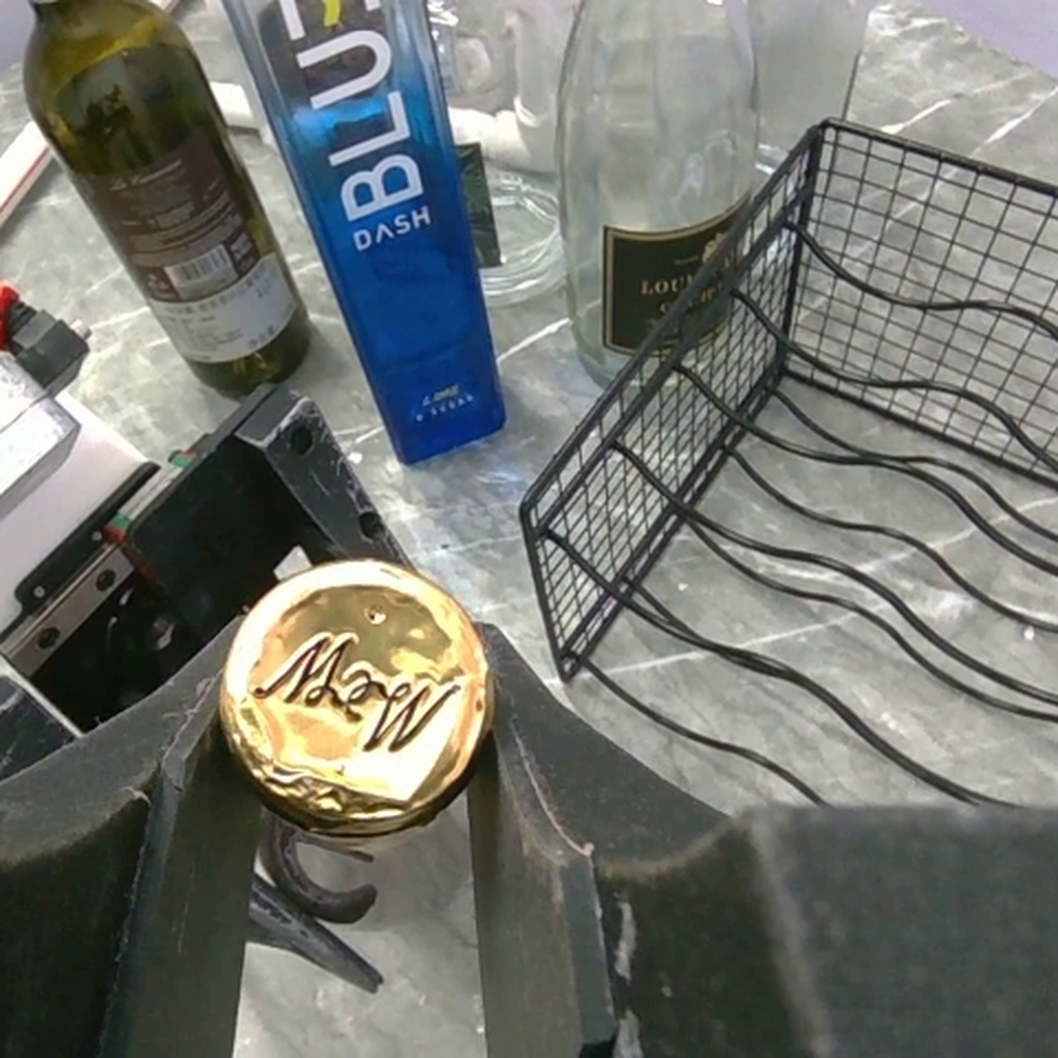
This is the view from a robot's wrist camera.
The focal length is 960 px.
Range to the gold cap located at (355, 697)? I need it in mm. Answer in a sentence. As far as I can tell, the gold cap located at (355, 697) is 102 millimeters from the camera.
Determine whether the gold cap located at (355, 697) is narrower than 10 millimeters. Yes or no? no
